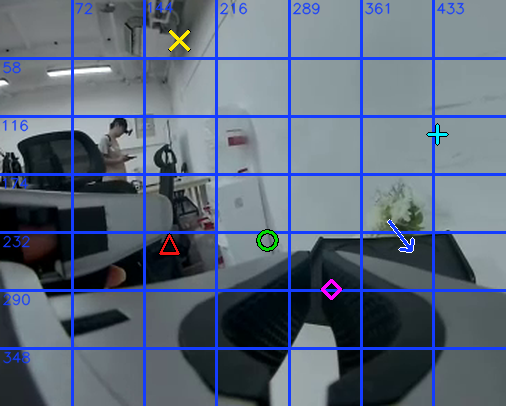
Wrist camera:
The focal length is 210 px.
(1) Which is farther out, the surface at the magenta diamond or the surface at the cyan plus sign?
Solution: The surface at the cyan plus sign.
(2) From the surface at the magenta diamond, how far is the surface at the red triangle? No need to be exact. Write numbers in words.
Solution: Forty-five inches.
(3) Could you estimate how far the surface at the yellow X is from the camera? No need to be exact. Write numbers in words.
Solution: One hundred twenty-five inches.
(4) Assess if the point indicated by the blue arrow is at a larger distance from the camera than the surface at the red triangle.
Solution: No.
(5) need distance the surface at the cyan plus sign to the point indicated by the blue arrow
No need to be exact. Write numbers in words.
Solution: Thirteen inches.
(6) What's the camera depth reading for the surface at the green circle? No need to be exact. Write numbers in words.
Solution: Fifty-nine inches.
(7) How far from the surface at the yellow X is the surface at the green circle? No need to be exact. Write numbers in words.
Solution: One hundred fifty-two inches.
